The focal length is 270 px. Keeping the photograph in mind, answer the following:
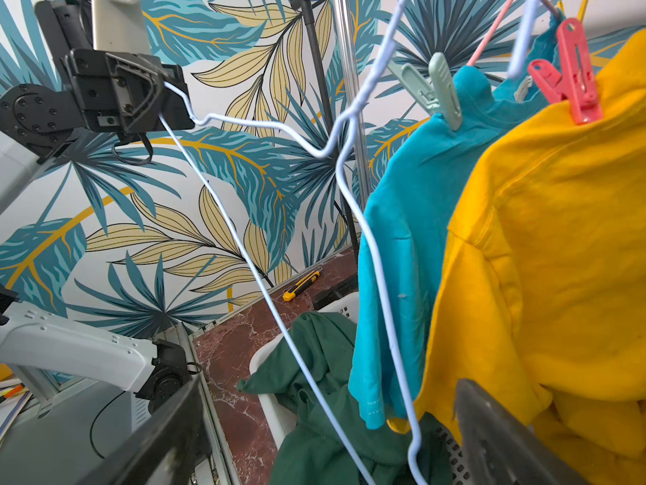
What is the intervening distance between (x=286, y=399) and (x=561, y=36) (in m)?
0.491

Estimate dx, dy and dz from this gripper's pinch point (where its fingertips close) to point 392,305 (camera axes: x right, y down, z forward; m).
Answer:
(0.049, -0.007, 0.103)

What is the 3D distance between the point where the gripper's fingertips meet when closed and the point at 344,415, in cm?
31.5

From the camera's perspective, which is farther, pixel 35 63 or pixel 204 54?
pixel 204 54

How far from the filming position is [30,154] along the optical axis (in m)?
0.304

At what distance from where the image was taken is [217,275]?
824mm

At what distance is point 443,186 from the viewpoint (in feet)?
0.663

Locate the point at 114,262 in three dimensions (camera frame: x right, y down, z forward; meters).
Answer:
(-0.508, 0.045, 0.672)

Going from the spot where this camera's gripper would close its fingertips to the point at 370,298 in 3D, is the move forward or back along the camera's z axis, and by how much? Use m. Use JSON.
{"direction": "forward", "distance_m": 0.090}

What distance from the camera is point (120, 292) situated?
2.281 feet

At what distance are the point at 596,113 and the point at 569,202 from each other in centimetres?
5.0

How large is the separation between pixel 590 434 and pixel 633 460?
6.7cm

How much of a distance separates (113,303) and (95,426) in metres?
0.253

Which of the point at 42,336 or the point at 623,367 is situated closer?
the point at 623,367

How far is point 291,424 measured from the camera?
0.425 m

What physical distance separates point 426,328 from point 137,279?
2.463 ft

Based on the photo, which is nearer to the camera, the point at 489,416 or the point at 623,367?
the point at 489,416

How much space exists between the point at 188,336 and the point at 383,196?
0.771 metres

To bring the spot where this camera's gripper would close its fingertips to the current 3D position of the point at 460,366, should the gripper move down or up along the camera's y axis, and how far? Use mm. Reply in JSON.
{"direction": "down", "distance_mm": 36}

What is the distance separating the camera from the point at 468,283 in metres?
0.170

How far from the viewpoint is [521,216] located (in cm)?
17.7

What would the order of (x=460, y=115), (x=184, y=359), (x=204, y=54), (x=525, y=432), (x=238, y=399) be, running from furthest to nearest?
(x=204, y=54), (x=238, y=399), (x=184, y=359), (x=460, y=115), (x=525, y=432)

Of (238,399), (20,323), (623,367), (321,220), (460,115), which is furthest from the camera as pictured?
(321,220)

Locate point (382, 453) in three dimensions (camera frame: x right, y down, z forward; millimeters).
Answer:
(72, 236, 328)

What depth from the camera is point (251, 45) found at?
705 millimetres

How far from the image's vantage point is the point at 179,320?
796mm

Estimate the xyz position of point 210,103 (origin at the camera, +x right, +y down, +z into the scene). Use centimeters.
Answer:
(-28.4, -32.8, 68.8)
